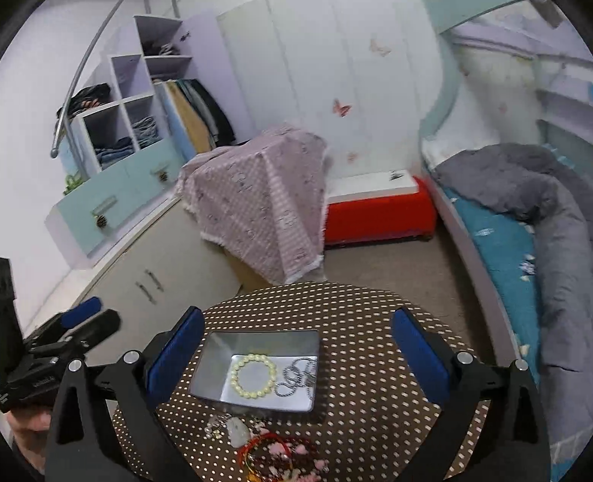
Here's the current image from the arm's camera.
[INFO] depth at the surface at column 426, row 284 (inches): 44.3
[INFO] the surface at column 210, row 150 z distance from camera (inches): 47.5
[INFO] viewer distance to the surface at column 127, row 145 (inches): 31.6
[INFO] the surface at column 287, row 175 z distance from camera (inches): 39.8
[INFO] camera depth of the surface at column 105, row 190 (inches): 27.4
[INFO] the surface at column 202, row 293 camera distance (inches): 42.9
[INFO] the surface at column 296, row 297 observed depth (inches): 14.9
